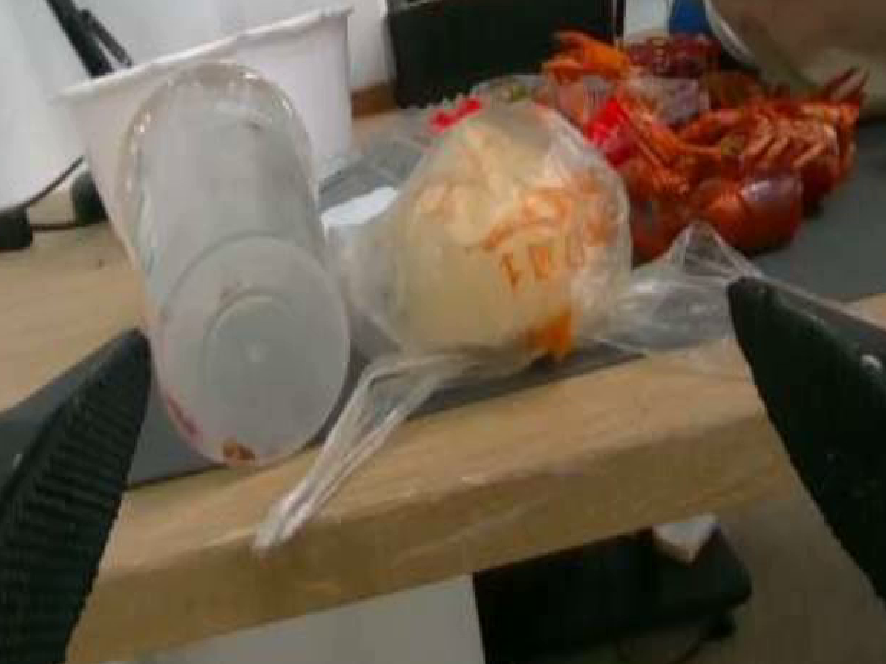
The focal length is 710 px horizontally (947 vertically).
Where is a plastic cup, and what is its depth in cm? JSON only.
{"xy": [219, 191], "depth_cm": 22.1}
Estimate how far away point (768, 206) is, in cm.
24.3
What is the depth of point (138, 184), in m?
0.262
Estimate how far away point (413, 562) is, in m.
0.187
